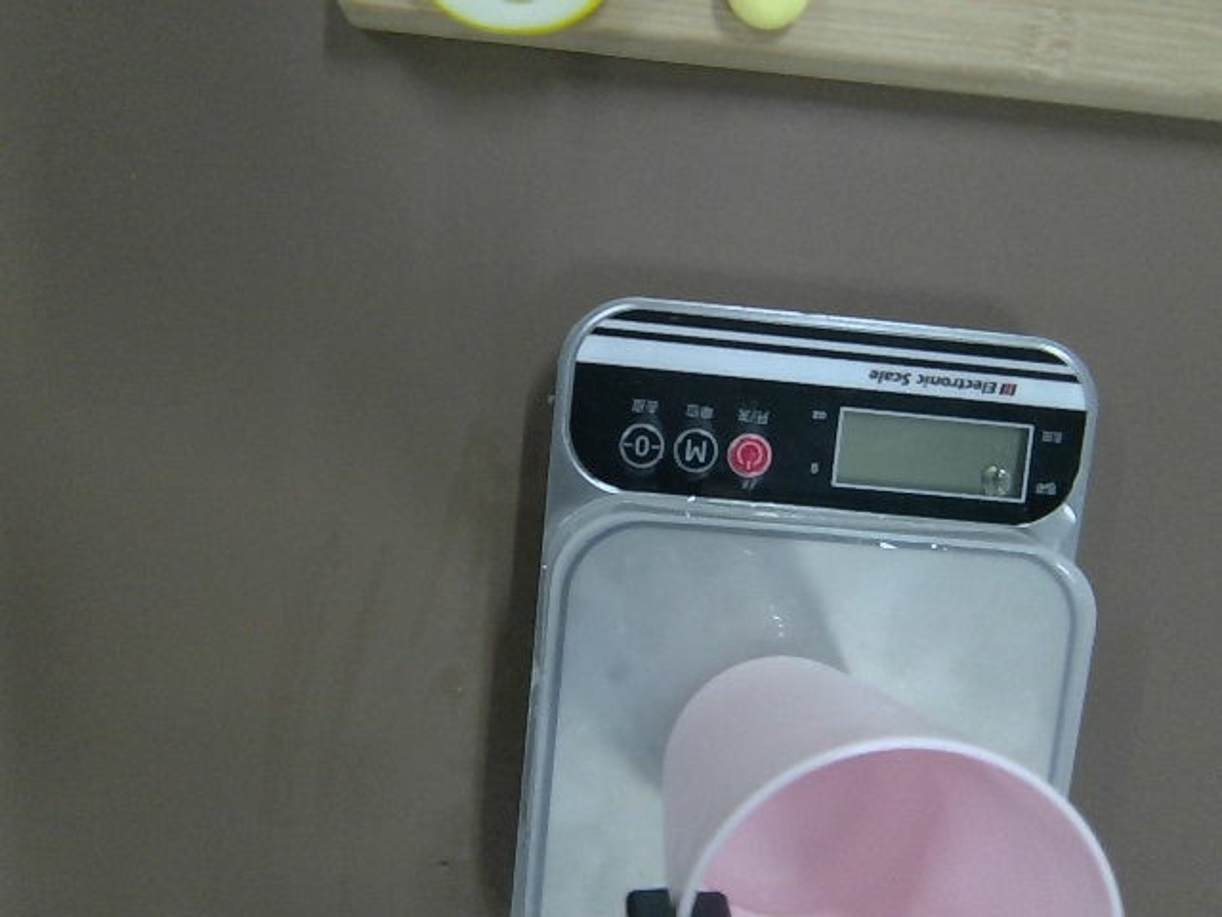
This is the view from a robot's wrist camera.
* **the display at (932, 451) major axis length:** 0.054 m
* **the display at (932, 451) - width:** 0.021 m
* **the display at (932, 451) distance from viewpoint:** 0.241 m
